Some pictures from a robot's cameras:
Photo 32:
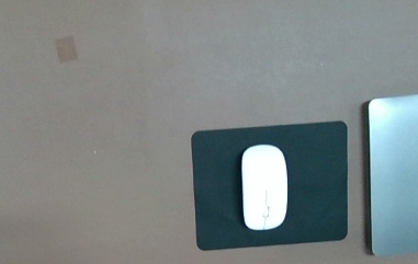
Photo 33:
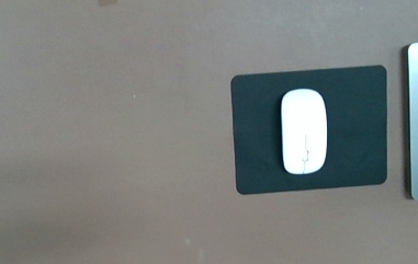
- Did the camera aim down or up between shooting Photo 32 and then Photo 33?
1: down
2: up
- 1
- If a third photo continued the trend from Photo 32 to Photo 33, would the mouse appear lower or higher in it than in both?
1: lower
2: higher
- 2
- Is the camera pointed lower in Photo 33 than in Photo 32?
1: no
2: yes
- 2
